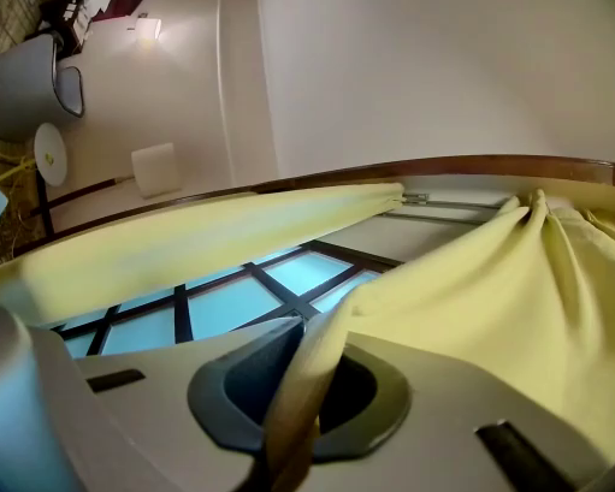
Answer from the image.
When the spot at column 266, row 264 and the spot at column 187, row 77 are compared by distance to the camera, the closer is the spot at column 266, row 264.
The spot at column 421, row 110 lies at roughly 59.0cm from the camera.
The depth of the spot at column 378, row 261 is 54.6cm.
Taking depth into account, the spot at column 266, row 264 and the spot at column 223, row 166 are 173.2cm apart.
The segment joining the spot at column 421, row 110 and the spot at column 250, row 116 has a length of 207.9cm.
From the lens, the spot at column 406, row 184 is about 73.6cm away.
The spot at column 223, row 166 appears at a camera distance of 184.5cm.
The distance from the camera to the spot at column 250, row 116 comes out to 189.6cm.
